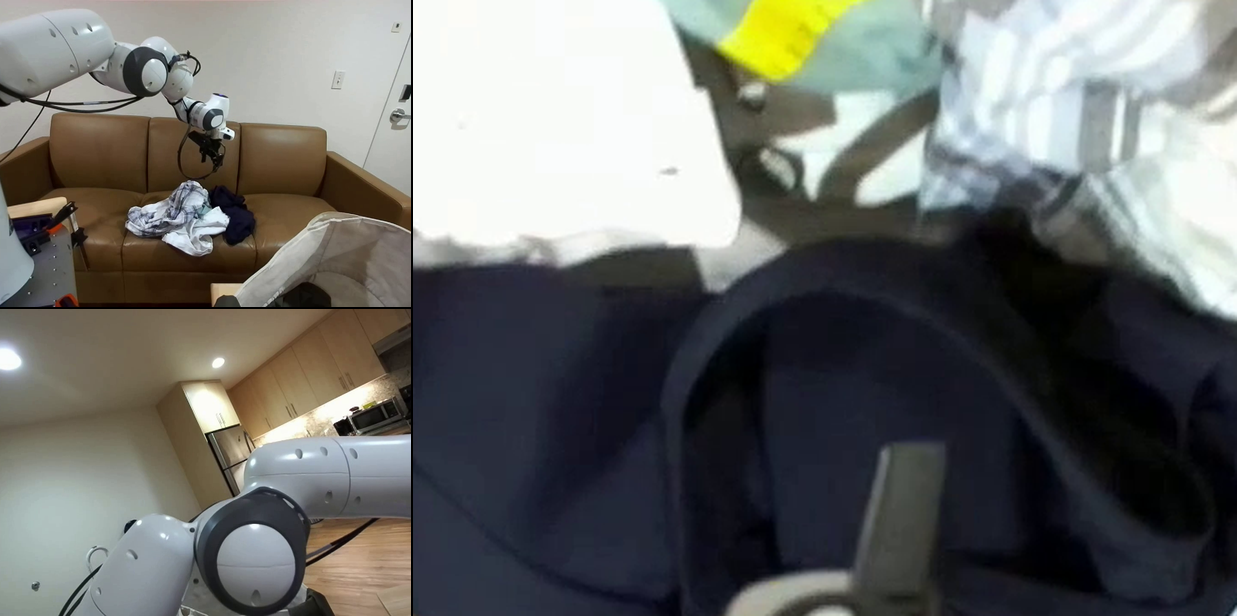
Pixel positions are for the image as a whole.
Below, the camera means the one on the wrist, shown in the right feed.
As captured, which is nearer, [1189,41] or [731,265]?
[1189,41]

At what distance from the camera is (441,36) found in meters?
0.333

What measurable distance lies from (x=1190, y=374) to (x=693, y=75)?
5.21 inches

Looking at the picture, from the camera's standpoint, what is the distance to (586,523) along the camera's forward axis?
13.17 inches

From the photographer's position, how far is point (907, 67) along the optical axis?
0.968 ft

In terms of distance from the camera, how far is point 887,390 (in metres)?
0.300

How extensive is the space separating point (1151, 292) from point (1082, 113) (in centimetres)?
5.4

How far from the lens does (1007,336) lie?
28.3cm

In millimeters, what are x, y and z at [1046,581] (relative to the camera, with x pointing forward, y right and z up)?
(297, 50, -62)

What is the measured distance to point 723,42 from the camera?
0.283 metres

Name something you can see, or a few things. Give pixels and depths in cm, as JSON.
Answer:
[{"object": "patterned cloth", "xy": [825, 152], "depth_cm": 32.4}]

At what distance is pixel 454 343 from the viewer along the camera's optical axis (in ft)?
1.133

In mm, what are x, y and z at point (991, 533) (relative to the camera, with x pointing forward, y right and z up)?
(299, 38, -51)

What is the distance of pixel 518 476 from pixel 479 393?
0.023 meters

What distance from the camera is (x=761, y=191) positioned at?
0.330 m

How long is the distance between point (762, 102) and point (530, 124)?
53 mm

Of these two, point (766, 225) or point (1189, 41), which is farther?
point (766, 225)
